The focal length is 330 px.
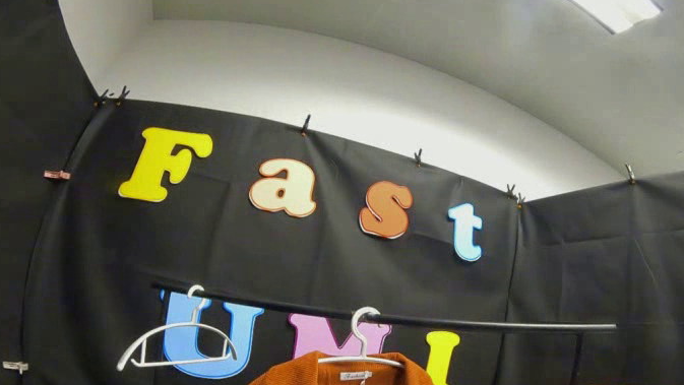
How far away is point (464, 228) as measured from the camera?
1.265 m

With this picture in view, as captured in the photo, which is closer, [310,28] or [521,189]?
[521,189]

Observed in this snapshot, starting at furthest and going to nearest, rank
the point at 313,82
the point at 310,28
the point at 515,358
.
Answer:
the point at 310,28 → the point at 313,82 → the point at 515,358

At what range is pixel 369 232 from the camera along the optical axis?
45.19 inches

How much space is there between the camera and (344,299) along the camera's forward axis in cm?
99.3

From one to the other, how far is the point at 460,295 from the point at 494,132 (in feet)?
4.998

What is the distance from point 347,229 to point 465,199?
589 millimetres

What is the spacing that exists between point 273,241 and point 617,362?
126.2cm

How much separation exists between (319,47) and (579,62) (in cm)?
191.9

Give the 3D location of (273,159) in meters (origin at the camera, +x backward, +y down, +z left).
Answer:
(-1.204, -0.145, 0.253)

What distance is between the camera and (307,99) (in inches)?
74.93

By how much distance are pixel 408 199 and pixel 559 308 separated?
73.7 centimetres

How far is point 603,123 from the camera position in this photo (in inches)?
83.13

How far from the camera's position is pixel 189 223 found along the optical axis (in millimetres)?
980

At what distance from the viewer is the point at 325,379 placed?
42.5 centimetres

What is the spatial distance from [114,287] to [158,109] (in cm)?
84.0

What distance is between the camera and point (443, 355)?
96.9cm

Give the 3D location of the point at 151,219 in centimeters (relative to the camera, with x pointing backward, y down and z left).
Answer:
(-94.8, 7.1, 62.9)

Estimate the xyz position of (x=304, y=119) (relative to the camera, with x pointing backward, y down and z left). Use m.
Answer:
(-1.390, -0.369, 0.162)

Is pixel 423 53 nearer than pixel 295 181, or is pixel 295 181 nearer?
pixel 295 181

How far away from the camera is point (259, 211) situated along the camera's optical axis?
1.075 meters

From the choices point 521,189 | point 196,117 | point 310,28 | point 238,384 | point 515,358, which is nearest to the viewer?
point 238,384

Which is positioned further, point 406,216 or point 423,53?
point 423,53
